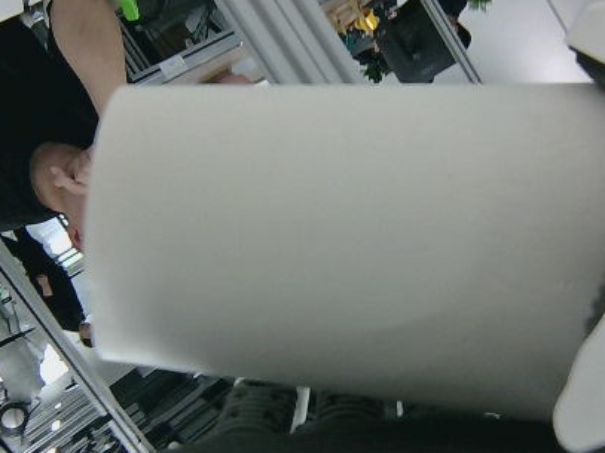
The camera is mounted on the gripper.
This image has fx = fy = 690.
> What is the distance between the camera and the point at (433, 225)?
11.2 centimetres, roughly.
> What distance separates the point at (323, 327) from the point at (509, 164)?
Approximately 4.3 centimetres.
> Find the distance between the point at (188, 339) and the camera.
About 13.8 centimetres.
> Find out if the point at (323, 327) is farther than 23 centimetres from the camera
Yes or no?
no
